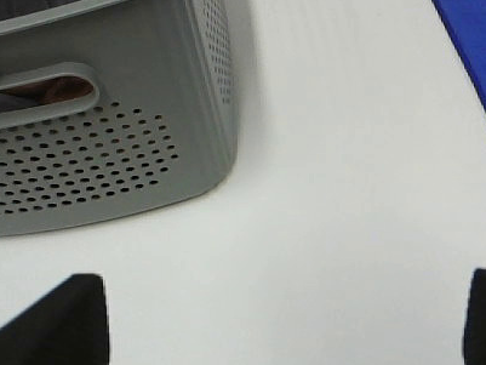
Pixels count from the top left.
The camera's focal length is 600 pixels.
On which side, left or right, of the fingers is the grey perforated basket seen at [83, 124]? left
How far is the grey perforated basket seen at [83, 124] beyond where the jaws currently end, along the gripper axis (cm)? Leave out the unit. 24.8
